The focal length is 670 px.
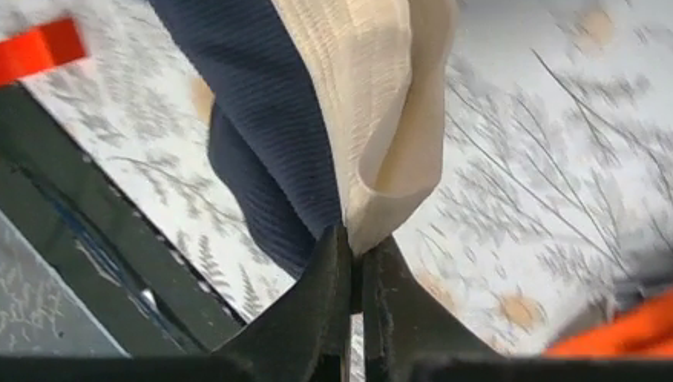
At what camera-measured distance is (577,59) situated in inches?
9.55

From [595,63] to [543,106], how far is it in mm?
26

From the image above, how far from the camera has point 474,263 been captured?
1.000ft

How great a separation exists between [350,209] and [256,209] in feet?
0.18

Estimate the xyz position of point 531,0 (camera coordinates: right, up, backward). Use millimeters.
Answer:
(73, 71, -243)

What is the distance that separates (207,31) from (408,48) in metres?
0.06

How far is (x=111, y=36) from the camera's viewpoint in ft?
1.23

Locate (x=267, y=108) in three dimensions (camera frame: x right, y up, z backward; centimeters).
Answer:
(-1.8, 2.2, -17.8)

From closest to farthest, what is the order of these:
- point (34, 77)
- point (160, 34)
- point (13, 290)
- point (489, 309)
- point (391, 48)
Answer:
point (391, 48) < point (489, 309) < point (160, 34) < point (34, 77) < point (13, 290)

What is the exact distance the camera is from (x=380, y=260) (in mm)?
118

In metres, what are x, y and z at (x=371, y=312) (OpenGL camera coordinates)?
(0.005, -0.017, -0.094)

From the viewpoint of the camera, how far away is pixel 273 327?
0.290 feet

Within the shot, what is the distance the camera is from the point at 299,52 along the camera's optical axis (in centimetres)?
17.1

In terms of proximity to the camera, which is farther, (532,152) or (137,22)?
(137,22)

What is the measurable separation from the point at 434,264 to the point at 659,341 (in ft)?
0.37

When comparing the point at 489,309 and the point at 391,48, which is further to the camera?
the point at 489,309

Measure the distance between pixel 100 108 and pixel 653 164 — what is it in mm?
312

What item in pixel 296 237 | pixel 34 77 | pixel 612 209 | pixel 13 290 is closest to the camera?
pixel 296 237

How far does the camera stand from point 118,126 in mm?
404

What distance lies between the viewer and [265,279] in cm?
38.7

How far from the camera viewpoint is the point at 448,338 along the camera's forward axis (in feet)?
0.28

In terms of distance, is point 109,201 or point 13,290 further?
point 13,290

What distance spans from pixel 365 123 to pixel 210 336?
32.2 centimetres
